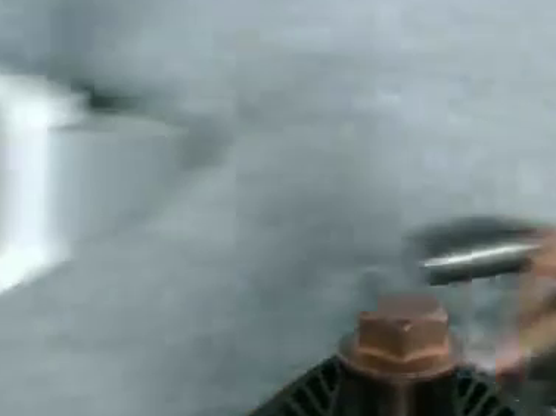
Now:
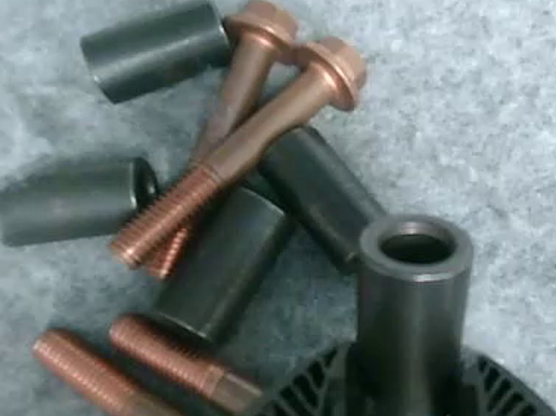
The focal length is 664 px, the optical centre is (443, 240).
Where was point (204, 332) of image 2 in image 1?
out of view
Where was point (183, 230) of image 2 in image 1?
hidden
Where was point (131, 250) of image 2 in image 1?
hidden
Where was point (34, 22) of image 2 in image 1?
[380, 204]
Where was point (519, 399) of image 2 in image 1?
on the gripper
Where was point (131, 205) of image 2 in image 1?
hidden
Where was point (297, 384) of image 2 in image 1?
on the gripper
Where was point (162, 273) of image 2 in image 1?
out of view
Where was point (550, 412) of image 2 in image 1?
on the gripper
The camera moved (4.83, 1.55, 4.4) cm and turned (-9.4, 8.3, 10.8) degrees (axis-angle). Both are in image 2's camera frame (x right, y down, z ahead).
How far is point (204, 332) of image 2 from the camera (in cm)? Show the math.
Match in image 1: out of view, so can't triangulate
Depth ≈ 14.3 cm
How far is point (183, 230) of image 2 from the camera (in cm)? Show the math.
Match in image 1: hidden, so can't triangulate
Depth ≈ 15.2 cm
